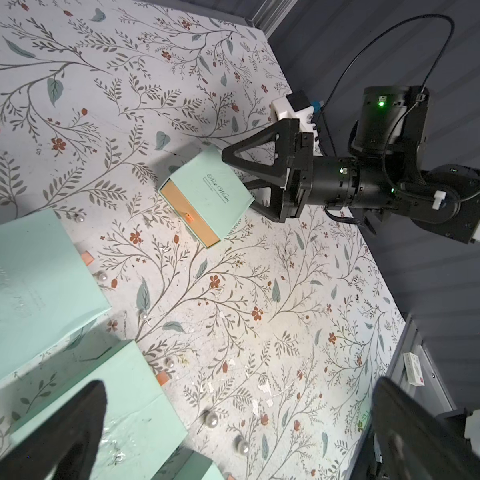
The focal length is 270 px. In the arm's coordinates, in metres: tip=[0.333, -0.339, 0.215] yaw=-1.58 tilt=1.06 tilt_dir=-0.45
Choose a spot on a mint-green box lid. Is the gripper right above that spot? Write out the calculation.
Mint-green box lid: pixel (143, 434)
Spot straight below the gripper: (114, 384)
Offset right in the picture ≈ 0.027 m
Offset up in the picture ≈ -0.034 m
Picture right, in the arm's axes = (cos(yaw), sin(yaw)) = (cos(-1.58), sin(-1.58)) = (-0.009, -1.000)
Picture up, in the arm's axes = (-sin(yaw), cos(yaw)) = (1.000, -0.009)
Move = offset right * picture right + offset up * picture up = 0.027 * (-0.009, -1.000) + (-0.034) * (1.000, -0.009) = (-0.034, -0.027) m
New position = tip + move = (0.333, -0.339) + (-0.034, -0.027) = (0.299, -0.366) m
Distance to move = sqrt((-0.034)^2 + (-0.027)^2) = 0.043 m
Lined up (within 0.02 m)? 0.043 >= 0.02, so no
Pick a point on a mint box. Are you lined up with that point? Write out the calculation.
Mint box: pixel (204, 192)
Spot straight below the gripper: (114, 384)
Offset right in the picture ≈ 0.065 m
Offset up in the picture ≈ 0.191 m
Picture right, in the arm's axes = (cos(yaw), sin(yaw)) = (cos(-1.58), sin(-1.58)) = (-0.009, -1.000)
Picture up, in the arm's axes = (-sin(yaw), cos(yaw)) = (1.000, -0.009)
Move = offset right * picture right + offset up * picture up = 0.065 * (-0.009, -1.000) + 0.191 * (1.000, -0.009) = (0.190, -0.067) m
New position = tip + move = (0.333, -0.339) + (0.190, -0.067) = (0.523, -0.406) m
Distance to move = sqrt(0.190^2 + (-0.067)^2) = 0.201 m
Lined up (within 0.02 m)? 0.201 >= 0.02, so no
